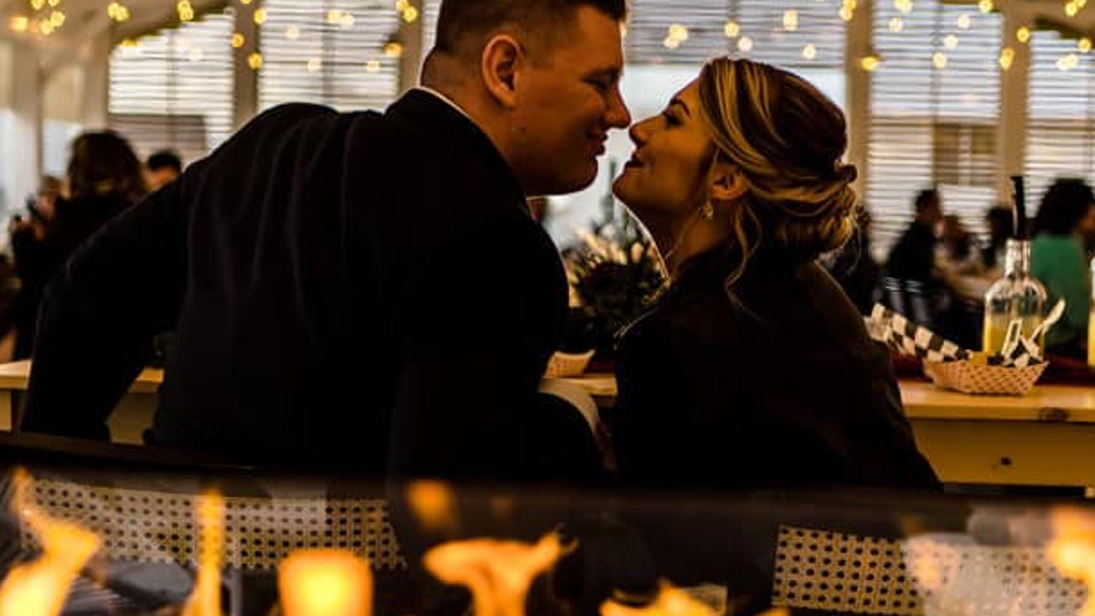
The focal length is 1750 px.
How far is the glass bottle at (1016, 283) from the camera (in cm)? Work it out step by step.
Edge pixels: (1012, 175), (1002, 356)
Physical span ~ 32.9 cm
Apparent span = sqrt((1012 - 1002)**2 + (356 - 175)**2) = 181 px
Distance from the camera = focal length * physical span / apparent span = 1750 * 32.9 / 181 = 318.1 cm
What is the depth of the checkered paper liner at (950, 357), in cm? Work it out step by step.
Edge pixels: (866, 327), (1047, 363)
Physical span ~ 31.0 cm
Apparent span = sqrt((1047 - 866)**2 + (363 - 327)**2) = 185 px
Distance from the camera = focal length * physical span / apparent span = 1750 * 31.0 / 185 = 293.2 cm
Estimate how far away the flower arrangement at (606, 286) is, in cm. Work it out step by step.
Edge pixels: (605, 196), (605, 355)
Physical span ~ 29.3 cm
Apparent span = 355 - 196 = 159 px
Distance from the camera = focal length * physical span / apparent span = 1750 * 29.3 / 159 = 322.5 cm
